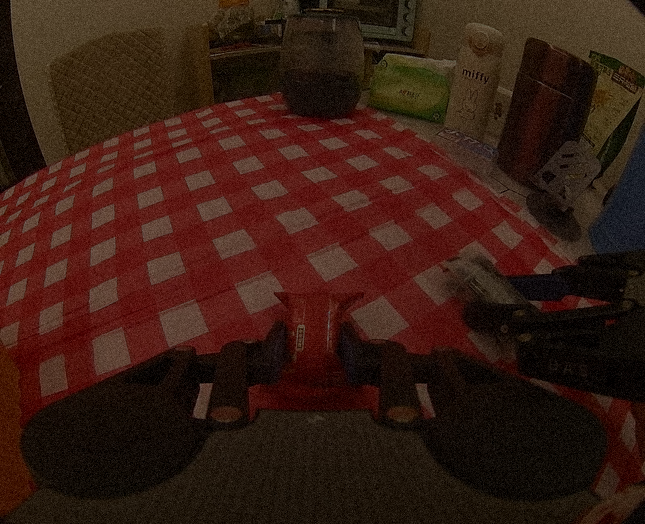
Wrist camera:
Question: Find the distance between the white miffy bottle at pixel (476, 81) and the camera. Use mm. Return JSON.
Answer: {"estimate_mm": 315}

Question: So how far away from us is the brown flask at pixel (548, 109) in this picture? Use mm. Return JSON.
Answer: {"estimate_mm": 249}

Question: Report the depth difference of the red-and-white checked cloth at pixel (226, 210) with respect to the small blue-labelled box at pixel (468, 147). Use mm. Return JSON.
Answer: {"estimate_mm": -60}

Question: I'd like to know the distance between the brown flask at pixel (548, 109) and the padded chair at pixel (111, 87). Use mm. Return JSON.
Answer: {"estimate_mm": 1112}

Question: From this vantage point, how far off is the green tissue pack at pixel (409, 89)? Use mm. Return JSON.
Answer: {"estimate_mm": 428}

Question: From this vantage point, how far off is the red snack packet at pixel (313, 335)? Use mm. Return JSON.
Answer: {"estimate_mm": 135}

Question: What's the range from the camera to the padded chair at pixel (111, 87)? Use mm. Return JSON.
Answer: {"estimate_mm": 701}

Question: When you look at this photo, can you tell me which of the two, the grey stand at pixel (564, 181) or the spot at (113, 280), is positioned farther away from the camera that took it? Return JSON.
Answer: {"estimate": "grey stand at pixel (564, 181)"}

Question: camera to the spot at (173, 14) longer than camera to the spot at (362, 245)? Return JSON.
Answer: {"estimate": true}

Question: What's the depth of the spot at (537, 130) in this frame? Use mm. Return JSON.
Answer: {"estimate_mm": 276}

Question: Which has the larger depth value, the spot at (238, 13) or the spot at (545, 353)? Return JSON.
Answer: {"estimate": "spot at (238, 13)"}

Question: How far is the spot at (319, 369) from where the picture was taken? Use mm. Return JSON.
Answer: {"estimate_mm": 128}

